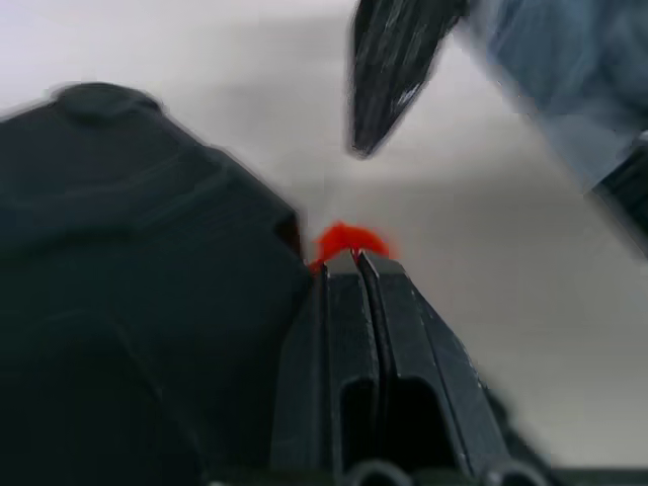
What's the distance to the point at (392, 275) from the camera position (centimetres)? Just the number. Answer: 7.8
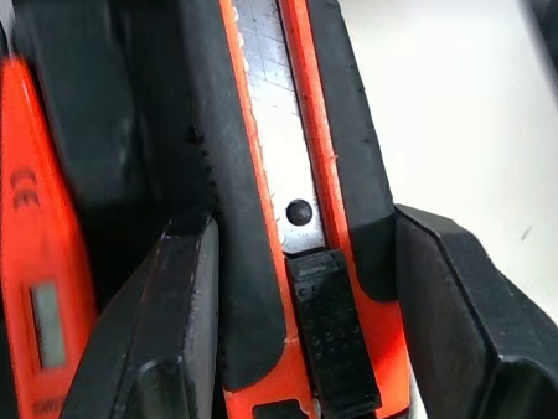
What's the distance to the point at (4, 189) from the camera position (centimetres)? Just the number. Answer: 10.2
